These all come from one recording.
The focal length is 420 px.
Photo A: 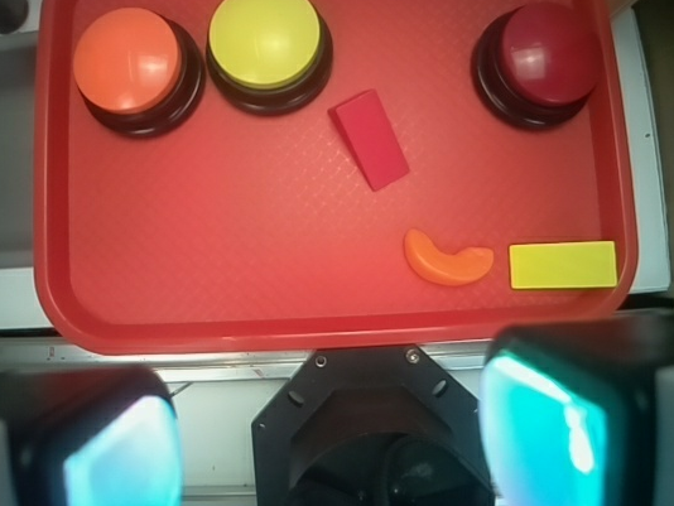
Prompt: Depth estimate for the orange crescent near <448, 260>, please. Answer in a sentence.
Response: In camera coordinates, the orange crescent near <448, 260> has a depth of 28.2 cm.

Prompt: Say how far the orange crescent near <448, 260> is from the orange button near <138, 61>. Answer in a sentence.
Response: Between the orange crescent near <448, 260> and the orange button near <138, 61>, the distance is 23.9 cm.

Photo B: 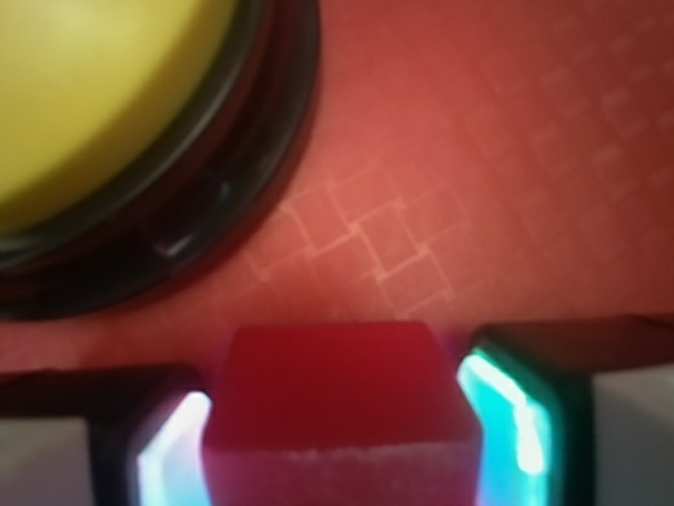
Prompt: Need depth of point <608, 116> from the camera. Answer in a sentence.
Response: Measured from the camera, point <608, 116> is 8.6 cm away.

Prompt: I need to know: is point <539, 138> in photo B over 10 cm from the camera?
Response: No

